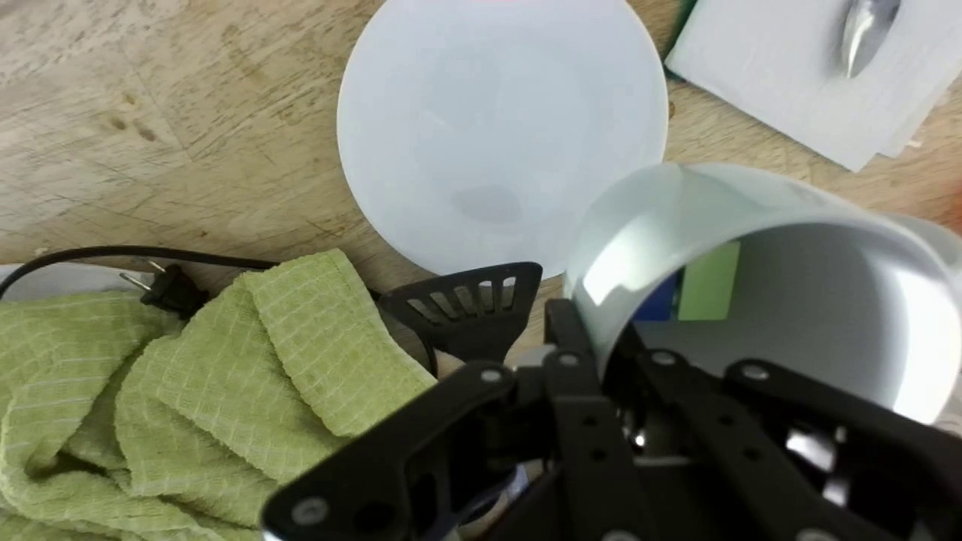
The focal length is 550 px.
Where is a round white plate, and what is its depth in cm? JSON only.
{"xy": [497, 98], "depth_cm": 28.3}
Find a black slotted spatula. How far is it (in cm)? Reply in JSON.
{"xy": [472, 323], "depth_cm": 33.4}
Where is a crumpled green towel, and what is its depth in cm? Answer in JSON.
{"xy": [218, 399], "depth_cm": 29.3}
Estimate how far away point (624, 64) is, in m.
0.274
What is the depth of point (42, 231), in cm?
30.8
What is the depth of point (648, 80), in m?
0.277
